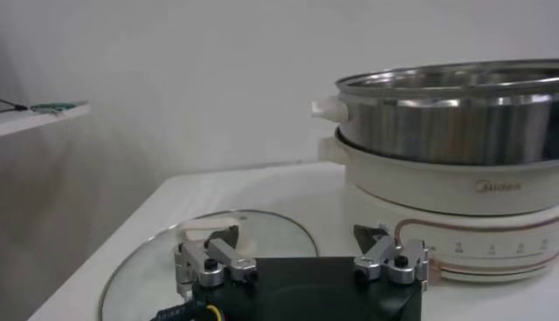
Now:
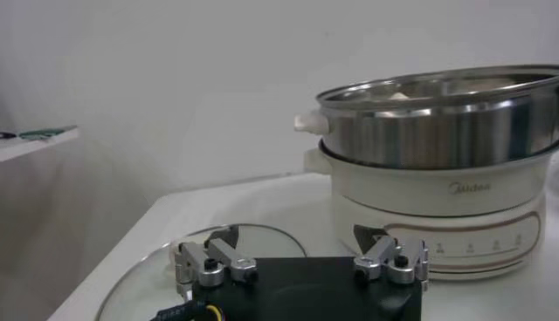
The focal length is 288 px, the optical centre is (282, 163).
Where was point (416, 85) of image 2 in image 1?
[441, 76]
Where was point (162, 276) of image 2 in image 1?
[168, 256]
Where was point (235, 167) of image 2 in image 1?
[245, 152]
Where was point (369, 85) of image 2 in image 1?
[391, 73]
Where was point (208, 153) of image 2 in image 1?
[218, 136]
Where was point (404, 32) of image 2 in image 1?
[430, 20]
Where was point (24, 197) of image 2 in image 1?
[34, 171]
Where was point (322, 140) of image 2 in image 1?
[339, 128]
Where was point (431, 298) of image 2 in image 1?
[444, 299]
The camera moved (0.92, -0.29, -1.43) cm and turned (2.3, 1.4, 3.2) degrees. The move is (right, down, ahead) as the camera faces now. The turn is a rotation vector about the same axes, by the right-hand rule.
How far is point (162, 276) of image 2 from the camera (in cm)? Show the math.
In image 1: (168, 256)
Lens distortion: small
With the camera's turn undone = (168, 256) rotated by (-2.3, -1.4, -3.2) degrees = (164, 277)
Disparity in x = 164 - 162 = 2 px, too small to triangulate
Estimated depth ≈ 43.0 cm
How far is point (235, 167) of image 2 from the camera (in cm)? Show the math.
In image 1: (245, 152)
Lens distortion: small
With the camera's turn undone = (245, 152) rotated by (-2.3, -1.4, -3.2) degrees = (238, 166)
Disparity in x = 238 - 235 = 3 px, too small to triangulate
Estimated depth ≈ 74.4 cm
